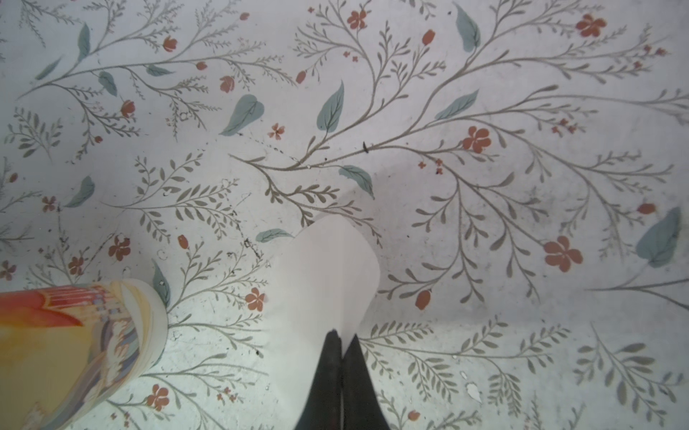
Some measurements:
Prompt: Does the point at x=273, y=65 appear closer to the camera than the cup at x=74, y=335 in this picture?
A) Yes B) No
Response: B) No

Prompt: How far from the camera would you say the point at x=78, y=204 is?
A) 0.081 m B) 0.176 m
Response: B) 0.176 m

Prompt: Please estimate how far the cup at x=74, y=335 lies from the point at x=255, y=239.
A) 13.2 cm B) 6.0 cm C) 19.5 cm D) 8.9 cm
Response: D) 8.9 cm

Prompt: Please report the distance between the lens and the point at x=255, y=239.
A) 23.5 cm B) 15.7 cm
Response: B) 15.7 cm

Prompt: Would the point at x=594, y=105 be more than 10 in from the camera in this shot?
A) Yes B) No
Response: B) No

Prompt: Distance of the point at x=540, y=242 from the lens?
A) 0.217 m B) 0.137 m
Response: B) 0.137 m

